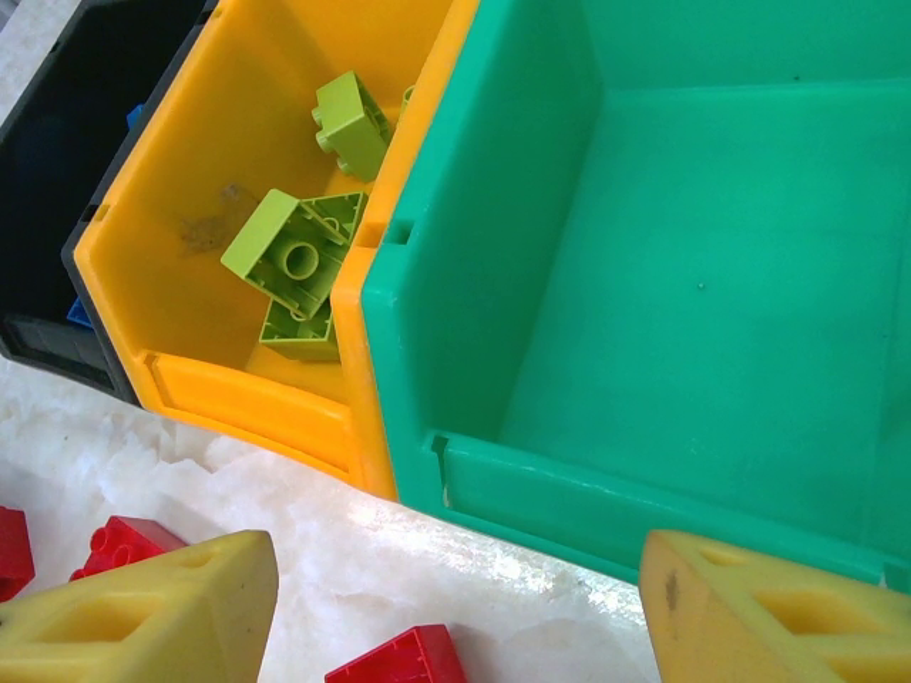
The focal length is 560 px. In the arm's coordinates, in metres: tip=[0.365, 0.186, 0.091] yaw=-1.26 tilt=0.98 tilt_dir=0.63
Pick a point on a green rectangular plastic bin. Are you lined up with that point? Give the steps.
Green rectangular plastic bin: pixel (570, 491)
Where the gripper would land if lowered straight down: (575, 585)
Offset right in the image ~ 0.012 m
Offset up in the image ~ 0.017 m
Image right, in the arm's axes = (cos(yaw), sin(yaw)) = (cos(-1.26), sin(-1.26)) = (0.306, -0.952)
Image up, in the arm's axes = (-sin(yaw), cos(yaw)) = (0.952, 0.306)
Move = offset right * image right + offset up * image up = 0.012 * (0.306, -0.952) + 0.017 * (0.952, 0.306) = (0.020, -0.006) m
Target = tip + move = (0.365, 0.186) + (0.020, -0.006) = (0.385, 0.180) m
Length of the move = sqrt(0.020**2 + (-0.006)**2) = 0.021 m
Lined up (within 0.02 m)? 0.021 >= 0.02, so no
